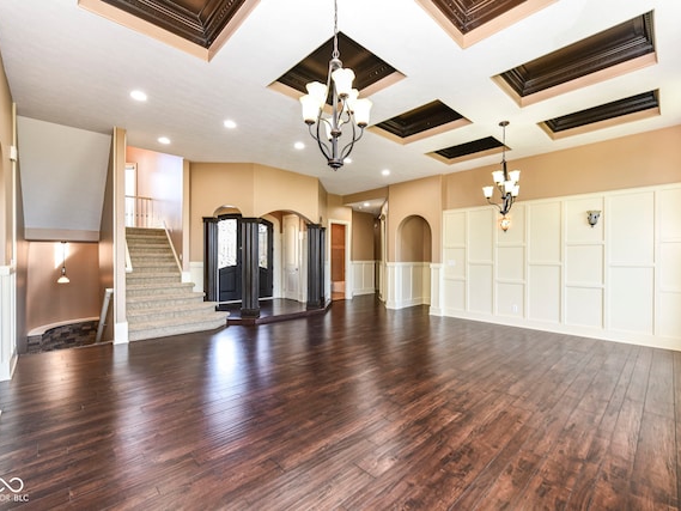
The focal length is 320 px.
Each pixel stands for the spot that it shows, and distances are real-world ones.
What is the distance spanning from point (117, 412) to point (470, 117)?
4.83 m

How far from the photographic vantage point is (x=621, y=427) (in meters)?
2.27

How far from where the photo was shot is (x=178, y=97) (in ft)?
12.2

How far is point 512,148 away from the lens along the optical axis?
5149 mm

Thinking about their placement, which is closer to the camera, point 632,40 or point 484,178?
point 632,40

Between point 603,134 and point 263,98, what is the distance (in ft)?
15.6

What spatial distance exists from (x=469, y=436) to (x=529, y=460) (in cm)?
38

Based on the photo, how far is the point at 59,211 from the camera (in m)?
6.39

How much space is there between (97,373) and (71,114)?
3.27 metres

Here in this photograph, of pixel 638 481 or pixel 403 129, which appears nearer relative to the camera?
pixel 638 481

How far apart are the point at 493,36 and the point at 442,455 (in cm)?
316

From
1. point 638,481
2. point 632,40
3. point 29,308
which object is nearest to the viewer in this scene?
point 638,481

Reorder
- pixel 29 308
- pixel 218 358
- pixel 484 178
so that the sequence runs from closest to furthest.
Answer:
pixel 218 358, pixel 484 178, pixel 29 308

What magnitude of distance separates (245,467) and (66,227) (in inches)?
278

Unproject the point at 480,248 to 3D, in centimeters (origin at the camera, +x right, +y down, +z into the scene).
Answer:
(277, -14, 615)

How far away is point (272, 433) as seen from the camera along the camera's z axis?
230cm

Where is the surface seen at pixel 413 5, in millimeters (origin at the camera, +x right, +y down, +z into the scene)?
(532, -1797, 2279)

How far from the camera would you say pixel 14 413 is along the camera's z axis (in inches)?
105

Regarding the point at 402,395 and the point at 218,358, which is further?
the point at 218,358

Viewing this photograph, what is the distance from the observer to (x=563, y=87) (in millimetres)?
3405

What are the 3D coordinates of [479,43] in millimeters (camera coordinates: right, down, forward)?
(1178, -1785, 2643)

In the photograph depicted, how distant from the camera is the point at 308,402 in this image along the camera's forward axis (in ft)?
9.05

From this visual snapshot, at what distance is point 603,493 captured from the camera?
64.9 inches
